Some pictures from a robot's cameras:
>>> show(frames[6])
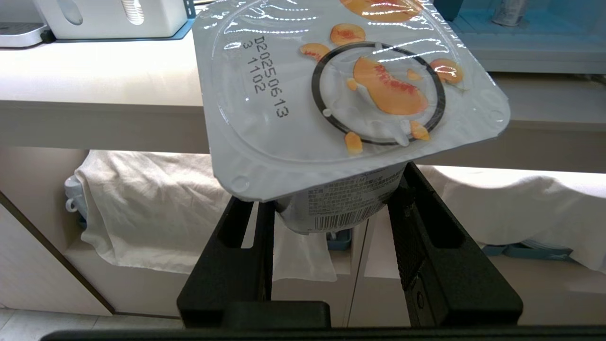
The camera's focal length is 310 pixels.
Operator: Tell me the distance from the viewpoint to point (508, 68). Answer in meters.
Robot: 0.525 meters
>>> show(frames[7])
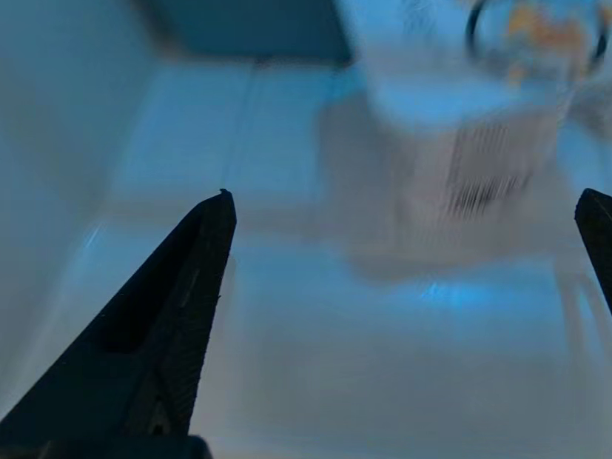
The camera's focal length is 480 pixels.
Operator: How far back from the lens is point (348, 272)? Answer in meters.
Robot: 0.157 meters
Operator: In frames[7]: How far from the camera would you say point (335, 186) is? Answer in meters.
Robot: 0.172 meters
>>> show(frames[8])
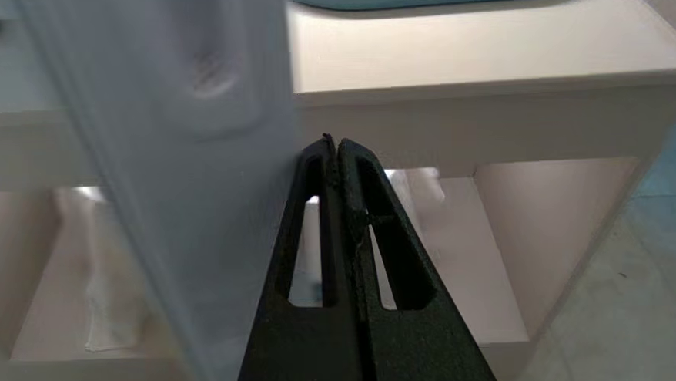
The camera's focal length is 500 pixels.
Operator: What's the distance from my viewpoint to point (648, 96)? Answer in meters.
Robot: 0.452 meters
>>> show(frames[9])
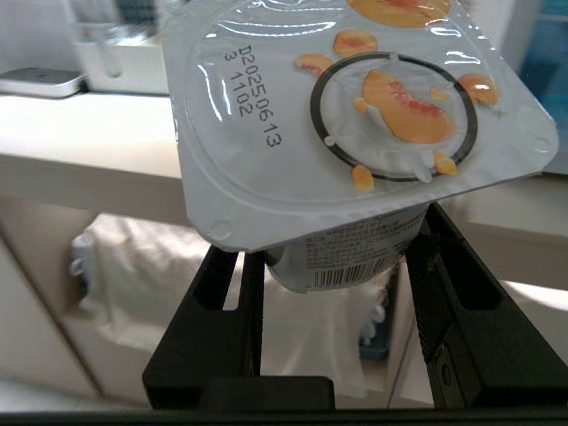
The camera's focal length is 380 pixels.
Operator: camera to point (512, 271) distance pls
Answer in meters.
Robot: 0.515 meters
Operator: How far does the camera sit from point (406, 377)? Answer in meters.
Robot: 0.755 meters
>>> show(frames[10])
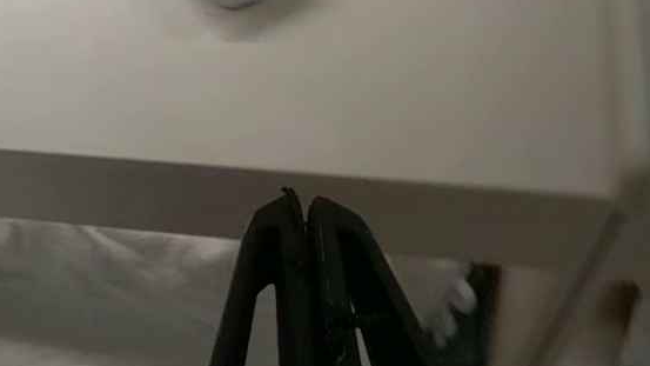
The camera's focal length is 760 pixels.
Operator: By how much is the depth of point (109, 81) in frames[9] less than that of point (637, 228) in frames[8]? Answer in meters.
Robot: 0.611 meters
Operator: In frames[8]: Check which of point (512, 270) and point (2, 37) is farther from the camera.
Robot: Point (512, 270)
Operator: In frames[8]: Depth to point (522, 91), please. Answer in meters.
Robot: 0.421 meters
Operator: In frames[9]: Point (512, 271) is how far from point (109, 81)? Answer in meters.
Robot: 0.844 meters
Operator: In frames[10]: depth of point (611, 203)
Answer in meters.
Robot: 0.414 meters
